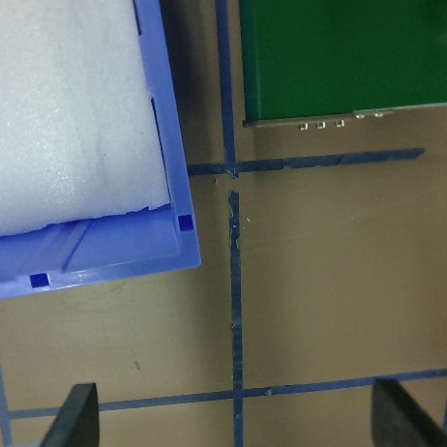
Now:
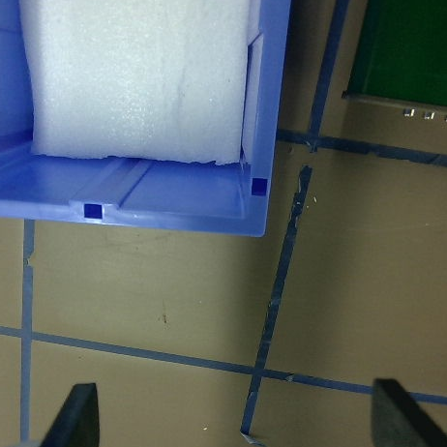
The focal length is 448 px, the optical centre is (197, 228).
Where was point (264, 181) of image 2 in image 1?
[189, 216]
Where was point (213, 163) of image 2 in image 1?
[146, 208]
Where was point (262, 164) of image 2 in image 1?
[182, 202]
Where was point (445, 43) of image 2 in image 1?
[316, 64]
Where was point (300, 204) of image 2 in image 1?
[236, 227]
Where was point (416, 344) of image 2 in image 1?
[373, 329]
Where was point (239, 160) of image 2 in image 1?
[169, 200]
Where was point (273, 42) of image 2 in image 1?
[164, 97]
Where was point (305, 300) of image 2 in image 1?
[263, 314]
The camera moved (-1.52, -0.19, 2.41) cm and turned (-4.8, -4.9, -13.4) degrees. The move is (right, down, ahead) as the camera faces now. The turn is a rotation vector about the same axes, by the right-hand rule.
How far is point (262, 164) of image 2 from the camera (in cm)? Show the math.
In image 1: (182, 202)
Lens distortion: small
Corrected for the turn = (182, 202) rotated by (4.8, 4.9, 13.4) degrees = (231, 166)
Shift in x = 231 − 262 = -31 px
Pixels from centre = 231 − 197 = 34 px
Depth = (focal length × move right − pixels from centre × move ahead) ÷ shift = (448 × (-1.52) − 34 × 2.41) ÷ (-31) = (-680.96 − 81.94) ÷ (-31) = -762.9 ÷ (-31) = 24.6 cm
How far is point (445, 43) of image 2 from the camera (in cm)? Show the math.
In image 1: (316, 64)
Lens distortion: small
Corrected for the turn = (316, 64) rotated by (4.8, 4.9, 13.4) degrees = (405, 54)
Shift in x = 405 − 445 = -40 px
Pixels from centre = 405 − 197 = 208 px
Depth = (focal length × move right − pixels from centre × move ahead) ÷ shift = (448 × (-1.52) − 208 × 2.41) ÷ (-40) = (-680.96 − 501.28) ÷ (-40) = -1182.24 ÷ (-40) = 29.6 cm
